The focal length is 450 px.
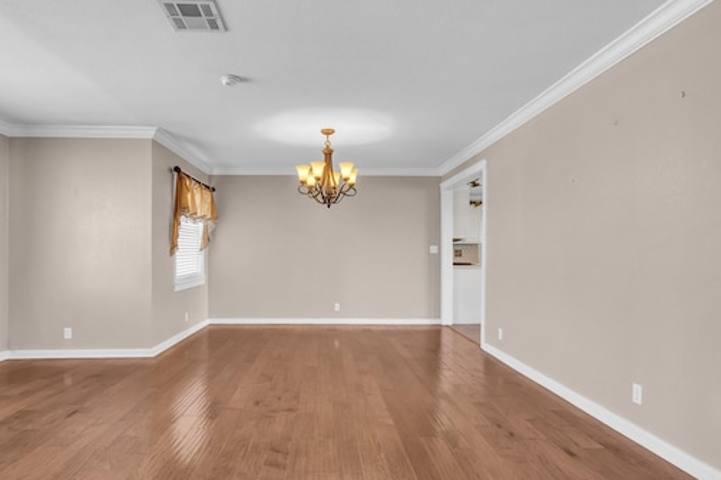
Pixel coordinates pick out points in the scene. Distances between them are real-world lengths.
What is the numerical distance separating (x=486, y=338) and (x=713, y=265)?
322 centimetres

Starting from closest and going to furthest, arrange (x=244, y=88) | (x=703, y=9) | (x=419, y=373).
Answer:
(x=703, y=9) < (x=244, y=88) < (x=419, y=373)

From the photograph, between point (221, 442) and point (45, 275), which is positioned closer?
point (221, 442)

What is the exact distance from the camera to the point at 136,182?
4768mm

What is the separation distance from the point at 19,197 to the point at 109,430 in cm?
329

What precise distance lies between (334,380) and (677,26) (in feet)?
11.3

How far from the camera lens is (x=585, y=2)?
254cm

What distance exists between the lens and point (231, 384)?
12.5 feet

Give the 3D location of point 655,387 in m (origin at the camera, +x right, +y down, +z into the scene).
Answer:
(1.69, 0.85, 2.66)

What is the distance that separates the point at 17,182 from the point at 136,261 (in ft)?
5.01

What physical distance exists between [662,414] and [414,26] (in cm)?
265

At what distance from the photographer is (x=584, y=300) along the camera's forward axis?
340 centimetres

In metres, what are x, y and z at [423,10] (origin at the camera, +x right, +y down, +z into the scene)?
(0.34, -1.28, 2.57)

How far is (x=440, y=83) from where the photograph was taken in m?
3.67

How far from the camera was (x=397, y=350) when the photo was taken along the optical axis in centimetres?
535

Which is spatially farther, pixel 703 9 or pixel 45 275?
pixel 45 275

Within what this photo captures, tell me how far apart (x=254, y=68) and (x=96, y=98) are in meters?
1.65

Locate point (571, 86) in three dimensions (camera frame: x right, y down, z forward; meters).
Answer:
(1.61, -1.18, 3.60)

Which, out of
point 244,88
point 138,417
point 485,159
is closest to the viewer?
point 138,417

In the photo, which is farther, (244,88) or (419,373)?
(419,373)

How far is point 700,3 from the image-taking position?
2451mm

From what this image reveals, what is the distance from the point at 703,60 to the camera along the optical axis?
8.01 ft

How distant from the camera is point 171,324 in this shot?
5396 millimetres
